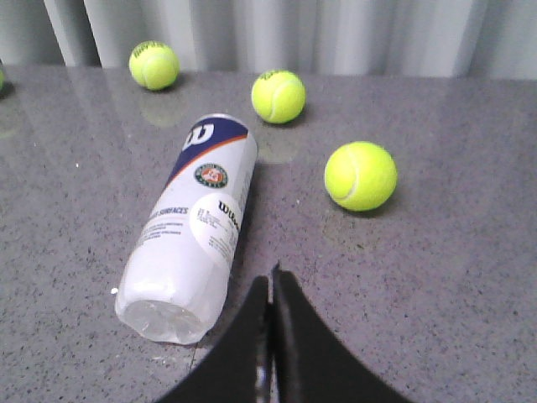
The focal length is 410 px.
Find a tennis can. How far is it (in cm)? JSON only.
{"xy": [172, 290], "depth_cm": 26.2}
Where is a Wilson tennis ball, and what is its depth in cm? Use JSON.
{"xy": [361, 171], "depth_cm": 36.8}
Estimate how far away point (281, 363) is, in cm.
9.0
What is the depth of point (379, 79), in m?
0.633
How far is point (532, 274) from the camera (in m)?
0.347
